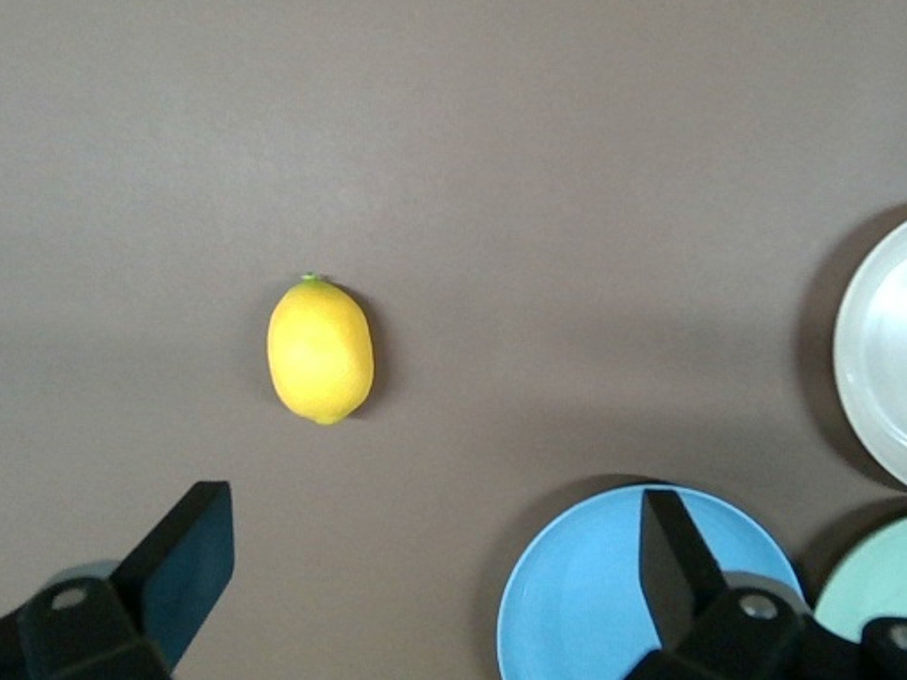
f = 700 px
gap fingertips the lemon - 261 mm
